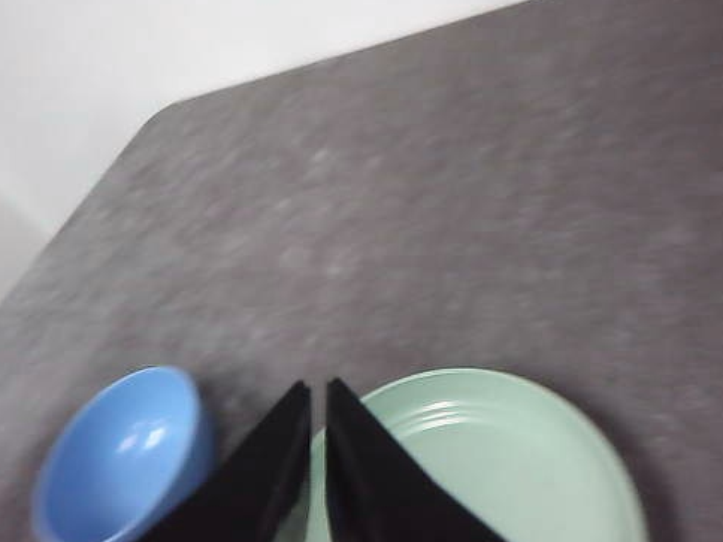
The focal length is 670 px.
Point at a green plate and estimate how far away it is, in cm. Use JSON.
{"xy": [511, 481], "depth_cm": 35.5}
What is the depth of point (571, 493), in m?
0.335
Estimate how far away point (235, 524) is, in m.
0.076
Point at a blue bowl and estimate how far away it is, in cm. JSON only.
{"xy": [120, 460], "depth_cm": 52.1}
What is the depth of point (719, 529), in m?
0.296
